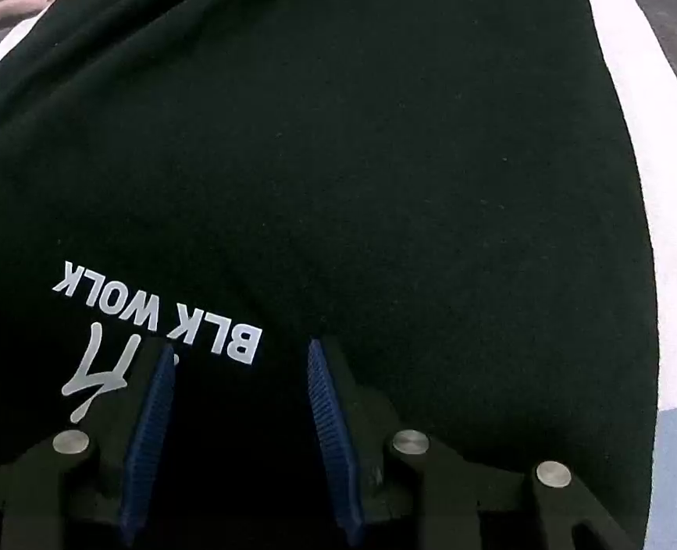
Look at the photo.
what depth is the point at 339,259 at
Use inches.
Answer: about 5.0 inches
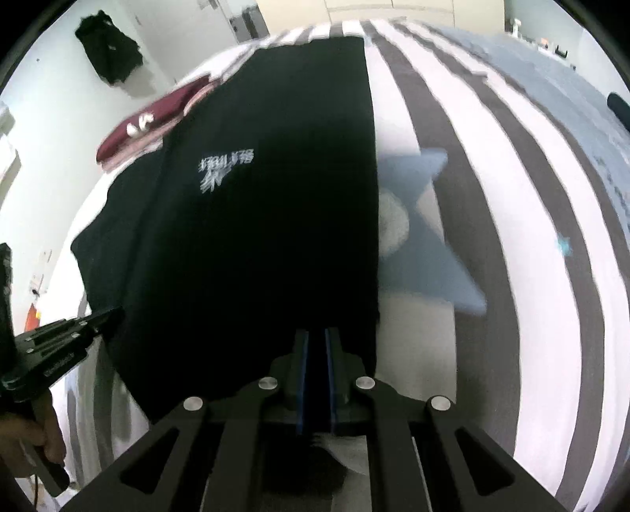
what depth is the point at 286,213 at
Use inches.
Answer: about 6.5 inches
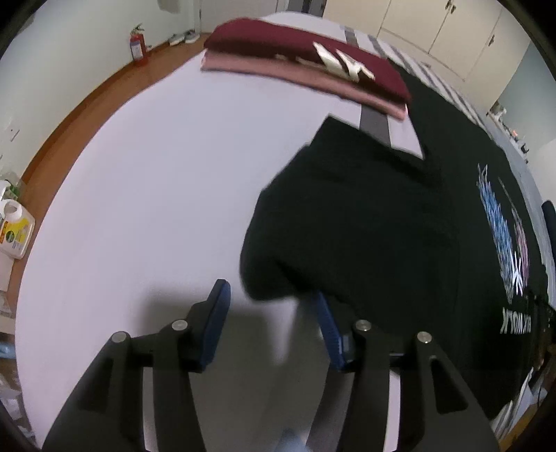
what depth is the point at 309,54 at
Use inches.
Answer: about 9.1 inches
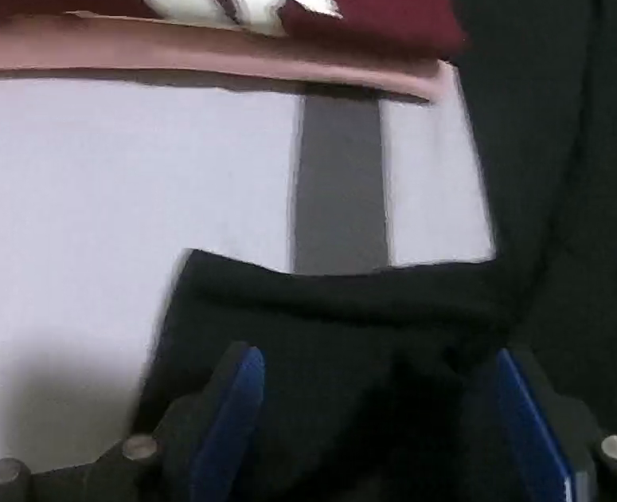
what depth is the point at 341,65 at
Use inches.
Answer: about 8.2 inches
